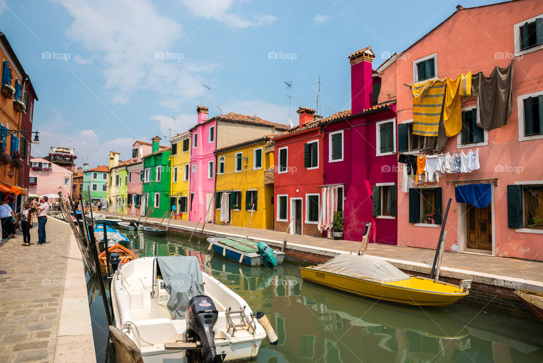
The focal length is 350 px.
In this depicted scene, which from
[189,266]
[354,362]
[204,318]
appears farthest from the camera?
[189,266]

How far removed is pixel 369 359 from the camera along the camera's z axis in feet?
19.5

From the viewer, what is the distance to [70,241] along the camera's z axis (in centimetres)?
1497

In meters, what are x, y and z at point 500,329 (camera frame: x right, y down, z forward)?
(4.73, 3.05, 7.20)

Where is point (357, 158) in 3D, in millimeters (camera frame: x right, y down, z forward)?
(3985, -1045, 16109)

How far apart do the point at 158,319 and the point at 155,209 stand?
115ft

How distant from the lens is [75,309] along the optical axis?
5.53 metres

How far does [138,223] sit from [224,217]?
25.8 ft

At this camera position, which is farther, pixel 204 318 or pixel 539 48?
pixel 539 48

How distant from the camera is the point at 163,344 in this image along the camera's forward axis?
15.9ft

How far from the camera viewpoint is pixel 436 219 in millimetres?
13125

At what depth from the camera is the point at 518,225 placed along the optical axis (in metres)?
10.9

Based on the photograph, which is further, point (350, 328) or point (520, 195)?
point (520, 195)

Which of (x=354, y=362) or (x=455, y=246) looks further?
(x=455, y=246)

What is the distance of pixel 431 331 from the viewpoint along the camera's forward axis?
7289 millimetres

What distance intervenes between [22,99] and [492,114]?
2225 cm

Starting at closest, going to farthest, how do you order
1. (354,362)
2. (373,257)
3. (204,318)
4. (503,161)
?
(204,318), (354,362), (373,257), (503,161)

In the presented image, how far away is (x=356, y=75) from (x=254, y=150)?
936 cm

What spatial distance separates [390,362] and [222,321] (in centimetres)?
295

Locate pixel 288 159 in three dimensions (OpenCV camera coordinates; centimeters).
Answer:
(103, -128, 2080)

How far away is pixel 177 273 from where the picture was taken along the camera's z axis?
6.95 meters

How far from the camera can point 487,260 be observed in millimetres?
10625

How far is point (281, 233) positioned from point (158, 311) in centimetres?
1340
